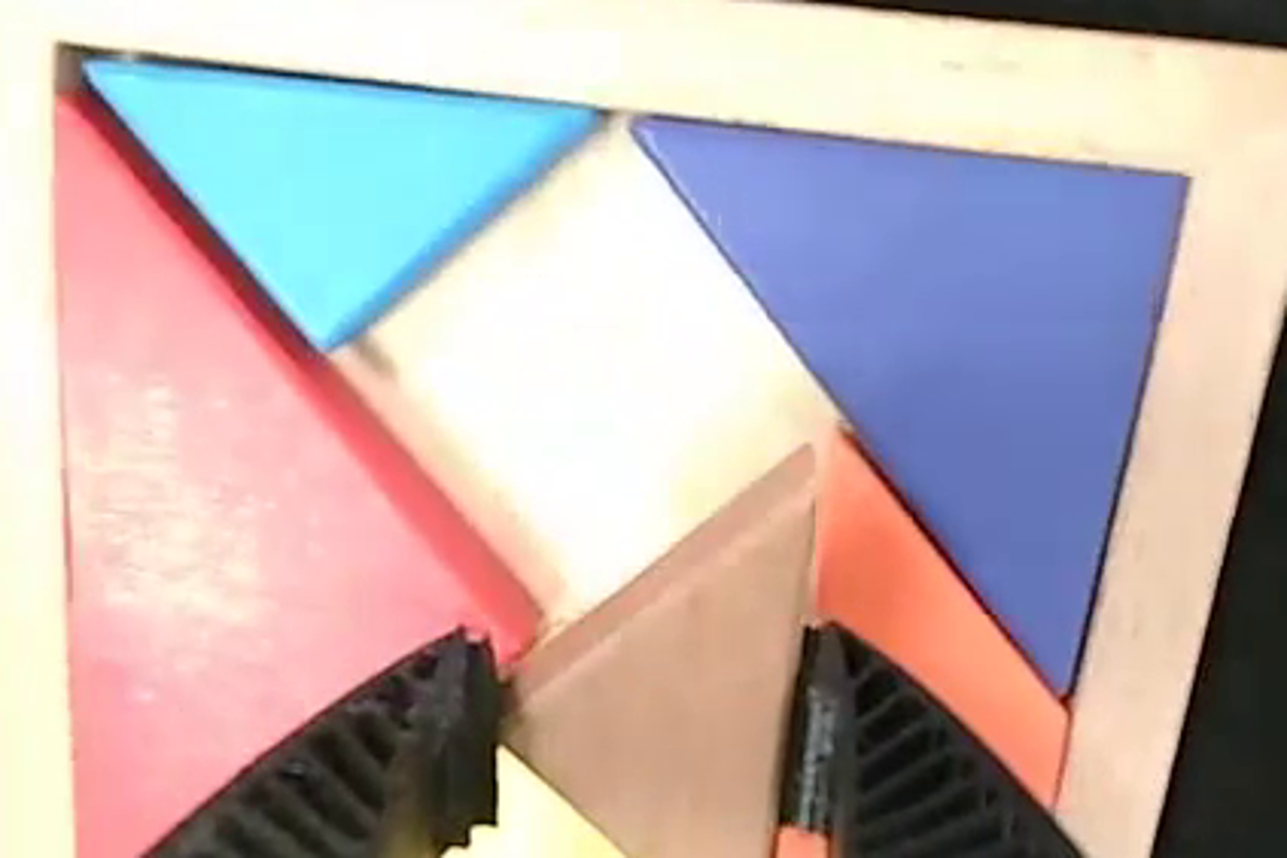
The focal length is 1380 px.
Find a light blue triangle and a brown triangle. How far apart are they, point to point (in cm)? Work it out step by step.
Light blue triangle: at (351, 165), depth: about 13.5 cm
Brown triangle: at (683, 704), depth: about 11.8 cm
Gap across the image: about 5.9 cm
Depth gap = 13.5 - 11.8 = 1.7 cm
Total distance = sqrt(gap across the image^2 + depth gap^2) = sqrt(5.9^2 + 1.7^2) = 6.1 cm
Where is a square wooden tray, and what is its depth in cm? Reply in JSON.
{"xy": [652, 44], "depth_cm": 12.9}
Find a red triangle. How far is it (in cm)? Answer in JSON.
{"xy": [211, 521], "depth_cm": 14.6}
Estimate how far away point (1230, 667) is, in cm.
13.9
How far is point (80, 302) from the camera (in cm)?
14.1
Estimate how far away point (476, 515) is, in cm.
14.6
